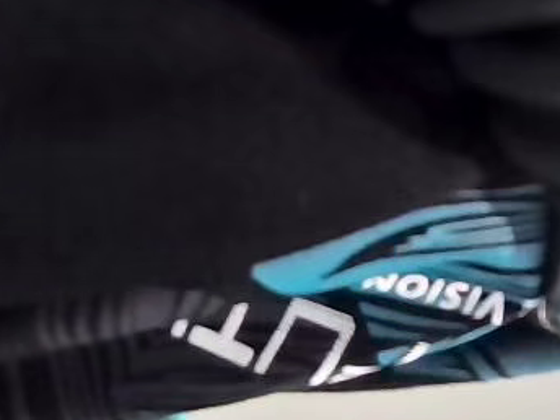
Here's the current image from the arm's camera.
what depth is the spot at pixel [347, 295] at
Roughly is fine.
Answer: The spot at pixel [347, 295] sits about 71 millimetres away.
Determine whether the spot at pixel [292, 386] is positioned at a distance of less than 200 millimetres from the camera.
Answer: Yes.
What's the depth to the spot at pixel [39, 10]? Roughly is fine.
Answer: That's 62 millimetres.
Along the viewing direction, how far away is the spot at pixel [471, 240]? Roughly is fine.
Answer: It's 68 millimetres away.
